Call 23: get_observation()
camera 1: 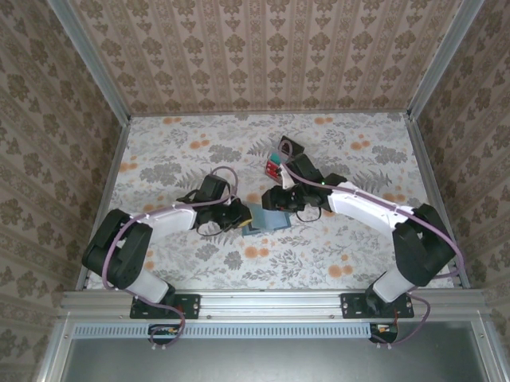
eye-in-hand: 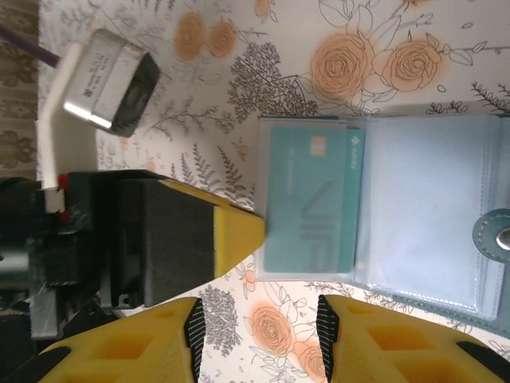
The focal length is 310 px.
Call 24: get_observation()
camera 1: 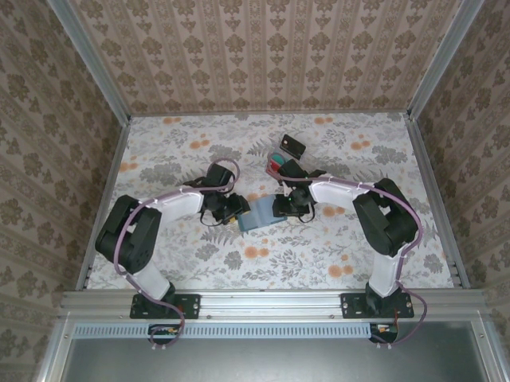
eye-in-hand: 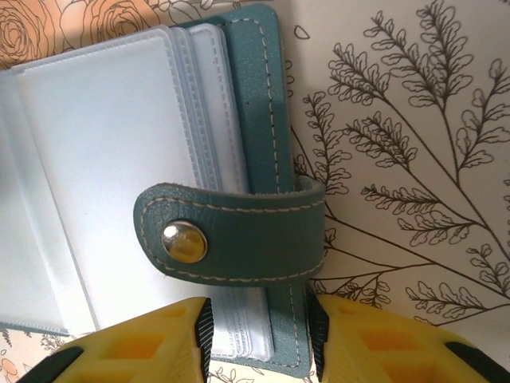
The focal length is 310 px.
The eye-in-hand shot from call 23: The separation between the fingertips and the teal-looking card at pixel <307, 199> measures 3.8 inches.
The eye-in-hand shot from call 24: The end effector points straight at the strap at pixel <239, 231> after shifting 0.2 inches to the left and 1.5 inches up.
